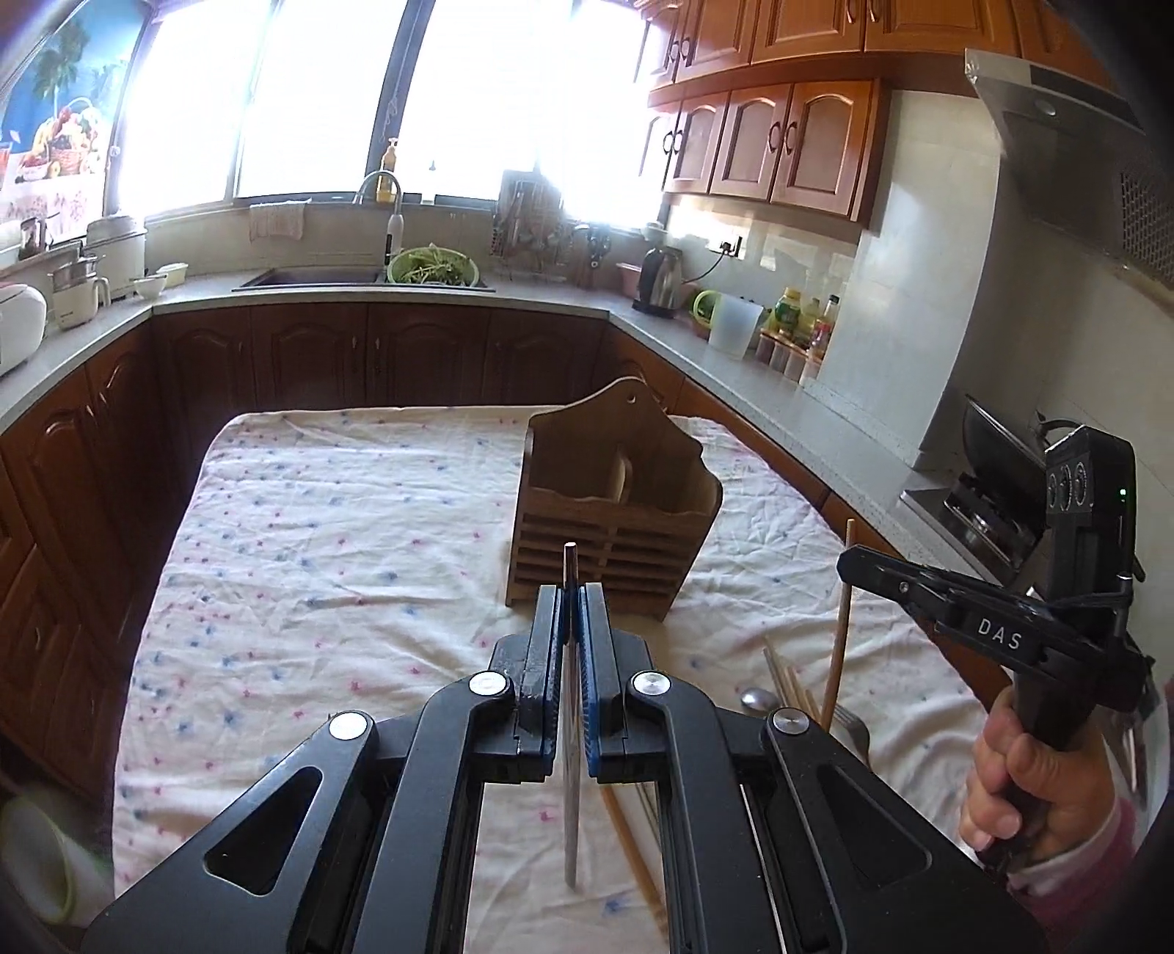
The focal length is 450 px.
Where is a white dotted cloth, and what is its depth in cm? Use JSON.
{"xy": [329, 530], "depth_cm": 38.6}
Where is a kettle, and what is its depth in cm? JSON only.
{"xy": [658, 282], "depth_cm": 136.6}
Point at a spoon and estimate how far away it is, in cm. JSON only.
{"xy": [760, 701], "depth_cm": 31.0}
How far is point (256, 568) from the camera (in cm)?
32.2
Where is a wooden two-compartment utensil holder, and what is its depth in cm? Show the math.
Pixel: (612, 505)
Endpoints: (519, 485), (718, 511)
Size in pixels = √((718 − 519)² + (511 − 485)²) = 201 px
Physical size ≈ 14.5 cm
Distance from the camera = focal length × physical size ÷ size in pixels = 450 × 14.5 ÷ 201 = 32.5 cm
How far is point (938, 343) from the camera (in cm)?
64.9
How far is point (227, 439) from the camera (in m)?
0.45
